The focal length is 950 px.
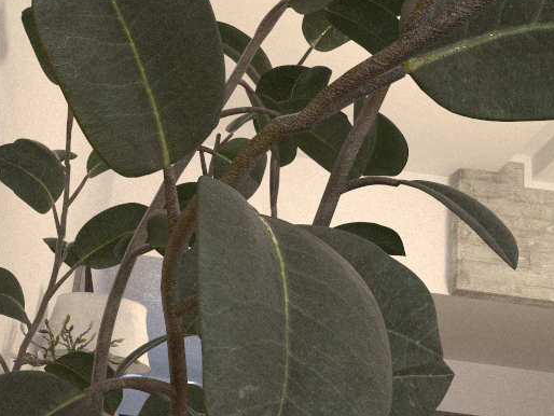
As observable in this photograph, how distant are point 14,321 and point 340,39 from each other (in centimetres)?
142

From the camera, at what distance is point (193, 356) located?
9.08 meters

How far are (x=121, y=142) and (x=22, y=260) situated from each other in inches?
82.9

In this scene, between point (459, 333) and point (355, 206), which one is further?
point (459, 333)

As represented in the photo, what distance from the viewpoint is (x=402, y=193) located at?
6.49m

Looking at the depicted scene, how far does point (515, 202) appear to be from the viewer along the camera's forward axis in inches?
251

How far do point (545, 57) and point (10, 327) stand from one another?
2203 mm

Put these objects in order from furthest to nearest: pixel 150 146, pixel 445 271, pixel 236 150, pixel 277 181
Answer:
pixel 445 271, pixel 277 181, pixel 236 150, pixel 150 146

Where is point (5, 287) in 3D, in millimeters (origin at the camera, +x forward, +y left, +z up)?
(1764, 511, -150)

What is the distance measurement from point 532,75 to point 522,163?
20.1 ft

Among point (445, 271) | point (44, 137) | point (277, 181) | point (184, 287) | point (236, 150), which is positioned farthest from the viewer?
point (445, 271)

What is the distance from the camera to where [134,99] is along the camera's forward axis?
1.84 feet

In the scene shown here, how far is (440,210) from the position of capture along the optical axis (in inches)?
255

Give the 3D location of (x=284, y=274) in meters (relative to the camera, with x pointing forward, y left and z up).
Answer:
(0.46, 0.00, -0.03)

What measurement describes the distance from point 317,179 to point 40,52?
4.61 metres

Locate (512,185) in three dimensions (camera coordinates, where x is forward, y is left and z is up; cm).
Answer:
(642, -153, 15)

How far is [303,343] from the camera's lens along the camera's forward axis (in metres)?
0.42

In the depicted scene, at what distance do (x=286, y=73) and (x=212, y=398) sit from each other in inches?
47.0

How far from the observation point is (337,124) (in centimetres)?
117

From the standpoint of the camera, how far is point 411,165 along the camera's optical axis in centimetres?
644

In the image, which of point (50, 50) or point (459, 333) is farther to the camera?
point (459, 333)

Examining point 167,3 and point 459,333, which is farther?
point 459,333

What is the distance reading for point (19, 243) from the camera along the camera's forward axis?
2.49 metres
